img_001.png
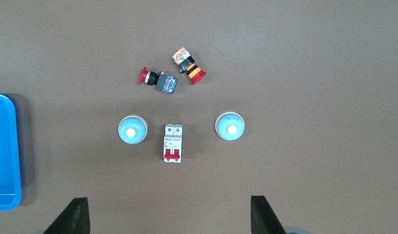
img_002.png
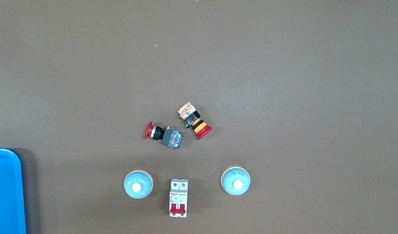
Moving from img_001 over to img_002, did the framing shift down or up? up
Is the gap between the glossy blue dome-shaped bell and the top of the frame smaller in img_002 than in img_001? no
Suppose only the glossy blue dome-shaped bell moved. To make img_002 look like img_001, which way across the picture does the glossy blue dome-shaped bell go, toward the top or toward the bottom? toward the top
